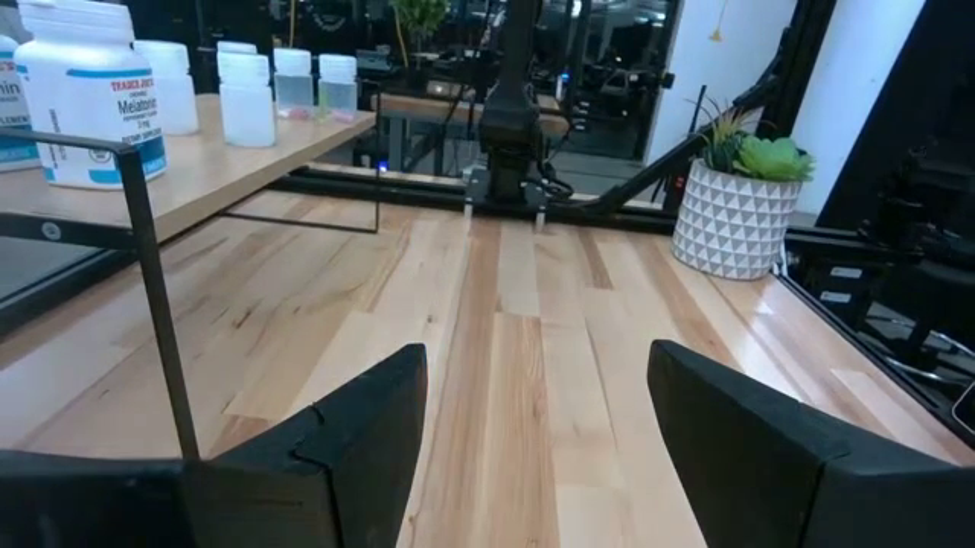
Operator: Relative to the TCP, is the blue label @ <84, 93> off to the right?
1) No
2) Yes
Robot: 1) No
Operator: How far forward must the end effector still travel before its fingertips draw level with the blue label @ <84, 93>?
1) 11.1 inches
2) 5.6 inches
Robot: 2) 5.6 inches
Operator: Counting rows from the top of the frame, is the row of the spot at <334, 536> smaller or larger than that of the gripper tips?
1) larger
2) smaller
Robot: 1) larger
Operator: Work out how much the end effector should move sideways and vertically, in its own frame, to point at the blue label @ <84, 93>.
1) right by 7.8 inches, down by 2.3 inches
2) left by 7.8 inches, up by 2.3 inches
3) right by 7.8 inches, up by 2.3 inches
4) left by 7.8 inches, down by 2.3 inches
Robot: 2) left by 7.8 inches, up by 2.3 inches
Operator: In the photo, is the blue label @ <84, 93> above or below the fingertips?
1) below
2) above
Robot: 2) above
